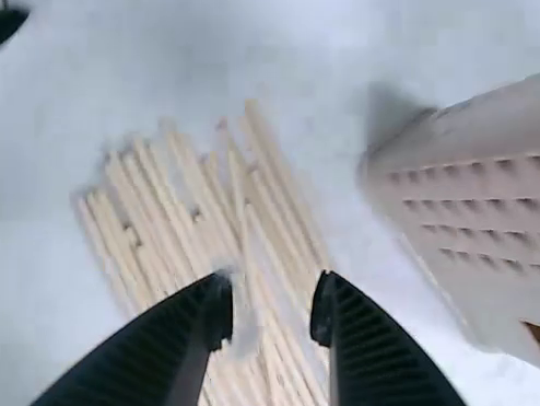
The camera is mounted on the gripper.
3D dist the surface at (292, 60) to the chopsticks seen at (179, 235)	11.1 cm
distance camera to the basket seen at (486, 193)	19.0 cm
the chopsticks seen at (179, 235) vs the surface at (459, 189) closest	the surface at (459, 189)
